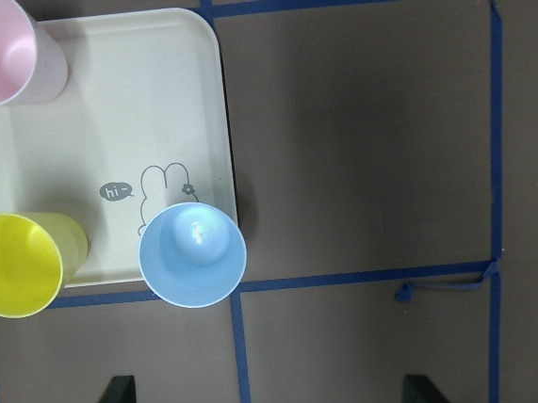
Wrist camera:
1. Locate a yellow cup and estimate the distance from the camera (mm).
8,265, 348 mm
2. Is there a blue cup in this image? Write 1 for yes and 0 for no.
1
